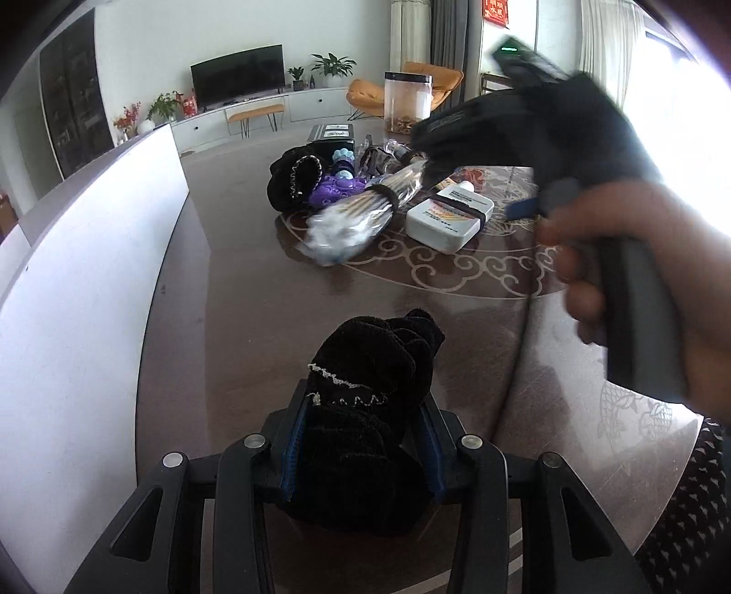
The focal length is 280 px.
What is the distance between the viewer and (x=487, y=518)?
4.6 cm

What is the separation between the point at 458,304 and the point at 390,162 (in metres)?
0.221

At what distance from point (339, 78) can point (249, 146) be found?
2.696 metres

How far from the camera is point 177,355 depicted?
0.482 ft

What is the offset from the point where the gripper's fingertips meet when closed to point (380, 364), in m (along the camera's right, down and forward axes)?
(0.008, -0.017, -0.028)

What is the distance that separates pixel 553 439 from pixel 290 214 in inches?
10.30

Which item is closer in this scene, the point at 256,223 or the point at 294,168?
the point at 294,168

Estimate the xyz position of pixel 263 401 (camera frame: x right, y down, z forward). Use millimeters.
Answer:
(-47, 42, 132)

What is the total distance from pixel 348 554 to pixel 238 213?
0.921 feet

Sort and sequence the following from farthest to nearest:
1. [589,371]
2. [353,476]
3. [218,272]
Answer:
1. [218,272]
2. [589,371]
3. [353,476]

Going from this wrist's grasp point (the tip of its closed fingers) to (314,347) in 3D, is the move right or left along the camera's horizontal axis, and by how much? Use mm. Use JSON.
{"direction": "left", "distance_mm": 24}

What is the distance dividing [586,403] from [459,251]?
0.144 m

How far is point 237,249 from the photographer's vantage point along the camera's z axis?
0.209 metres

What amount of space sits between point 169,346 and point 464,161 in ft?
0.725

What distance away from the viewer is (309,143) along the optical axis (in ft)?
0.951

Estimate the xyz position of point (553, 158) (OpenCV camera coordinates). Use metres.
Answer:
(0.085, -0.069, 0.086)

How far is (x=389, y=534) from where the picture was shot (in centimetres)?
8.7

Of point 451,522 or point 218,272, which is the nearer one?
point 451,522

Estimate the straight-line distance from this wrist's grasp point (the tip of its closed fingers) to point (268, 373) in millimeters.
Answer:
48

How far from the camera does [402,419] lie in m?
0.102

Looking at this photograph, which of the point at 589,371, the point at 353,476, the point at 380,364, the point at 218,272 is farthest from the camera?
the point at 218,272

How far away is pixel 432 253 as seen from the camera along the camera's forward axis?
202mm

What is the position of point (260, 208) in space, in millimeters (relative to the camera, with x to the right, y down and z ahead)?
(-95, -107, 251)

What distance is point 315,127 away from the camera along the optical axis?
338 millimetres

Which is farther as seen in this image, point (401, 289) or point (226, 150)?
point (226, 150)

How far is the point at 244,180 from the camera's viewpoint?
0.302 m

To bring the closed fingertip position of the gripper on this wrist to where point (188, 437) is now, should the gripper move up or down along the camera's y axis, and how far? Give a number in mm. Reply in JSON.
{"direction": "down", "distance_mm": 27}
